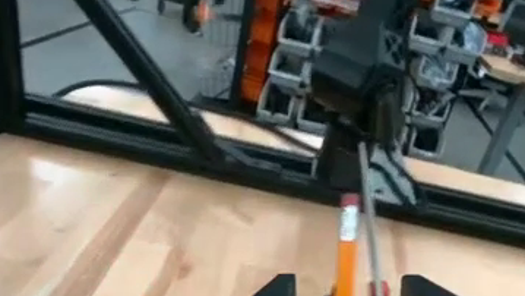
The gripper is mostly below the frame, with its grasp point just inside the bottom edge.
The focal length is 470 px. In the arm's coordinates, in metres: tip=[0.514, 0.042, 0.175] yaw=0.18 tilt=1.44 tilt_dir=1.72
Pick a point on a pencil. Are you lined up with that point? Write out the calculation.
Pencil: at (344, 276)
Spot straight below the gripper: below the image
Error right in the image ≈ 0.015 m
Error up in the image ≈ 0.073 m
Image right, in the arm's axes = (cos(yaw), sin(yaw)) = (cos(0.18), sin(0.18)) = (0.984, 0.179)
Image up, in the arm's axes = (-sin(yaw), cos(yaw)) = (-0.179, 0.984)
Move = error right × image right + error up × image up = 0.015 × (0.984, 0.179) + 0.073 × (-0.179, 0.984) = (0.002, 0.075) m
Target = tip + move = (0.514, 0.042) + (0.002, 0.075) = (0.516, 0.117) m
Length of the move = √(0.002² + 0.075²) = 0.075 m
Lined up (within 0.02 m)? 0.075 ≥ 0.02, so no
